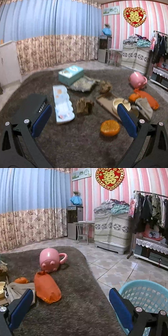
Comparing the shaggy brown rug seen at x=70, y=315 and the pale blue basket seen at x=150, y=299, the more distant object is the pale blue basket.
Measured from the camera, point x=122, y=221 is one hundred seventy-four centimetres away.
Measured point to point, the pale blue basket seen at x=150, y=299 and the shaggy brown rug seen at x=70, y=315 are thirty-two centimetres apart.
The depth at point x=144, y=307 is thirty-one centimetres.
From the lens, point x=104, y=262 is about one hundred fifty-nine centimetres away.
Comparing point x=57, y=218 and point x=39, y=282, the more distant object is point x=57, y=218.
